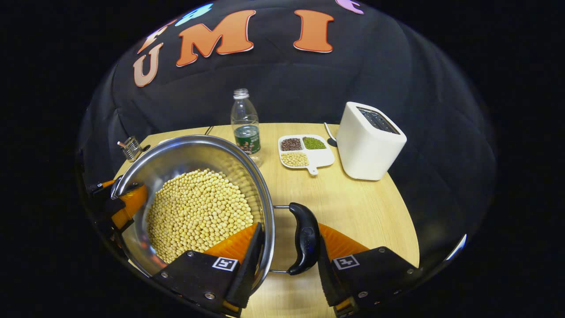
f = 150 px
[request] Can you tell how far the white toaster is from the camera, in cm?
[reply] about 25 centimetres
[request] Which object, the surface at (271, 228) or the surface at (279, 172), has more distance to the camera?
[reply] the surface at (279, 172)
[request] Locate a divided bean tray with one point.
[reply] (304, 152)
